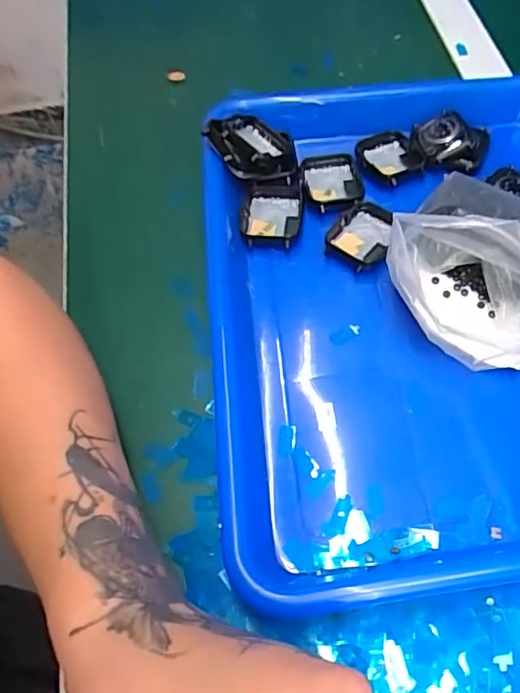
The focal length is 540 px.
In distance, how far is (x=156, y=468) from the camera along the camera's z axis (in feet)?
0.91

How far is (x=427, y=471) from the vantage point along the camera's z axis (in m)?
0.25

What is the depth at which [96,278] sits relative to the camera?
0.67 m

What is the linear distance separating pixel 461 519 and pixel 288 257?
187 mm

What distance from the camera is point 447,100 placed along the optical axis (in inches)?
15.04

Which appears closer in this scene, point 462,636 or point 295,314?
point 462,636

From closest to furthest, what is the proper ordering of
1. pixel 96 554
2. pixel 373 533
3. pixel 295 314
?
1. pixel 96 554
2. pixel 373 533
3. pixel 295 314

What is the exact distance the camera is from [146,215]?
1.886 feet

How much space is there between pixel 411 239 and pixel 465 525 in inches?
6.10

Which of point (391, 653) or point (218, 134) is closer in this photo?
point (391, 653)

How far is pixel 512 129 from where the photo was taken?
381mm

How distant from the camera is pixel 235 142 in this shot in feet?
1.15

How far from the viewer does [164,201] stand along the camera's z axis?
1.795 feet

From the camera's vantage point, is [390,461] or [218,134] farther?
[218,134]

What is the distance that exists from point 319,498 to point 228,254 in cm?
16.7

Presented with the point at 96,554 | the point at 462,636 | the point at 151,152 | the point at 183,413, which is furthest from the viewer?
the point at 151,152

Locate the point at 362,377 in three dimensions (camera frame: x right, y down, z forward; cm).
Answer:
(5.7, 1.8, 28.6)

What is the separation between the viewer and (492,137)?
38.1cm

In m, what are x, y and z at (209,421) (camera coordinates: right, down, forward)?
(-0.025, 0.042, 0.291)

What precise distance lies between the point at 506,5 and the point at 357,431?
0.74 metres

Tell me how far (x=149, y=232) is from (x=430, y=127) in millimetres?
315

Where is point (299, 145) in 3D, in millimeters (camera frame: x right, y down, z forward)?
(32, -137, 398)
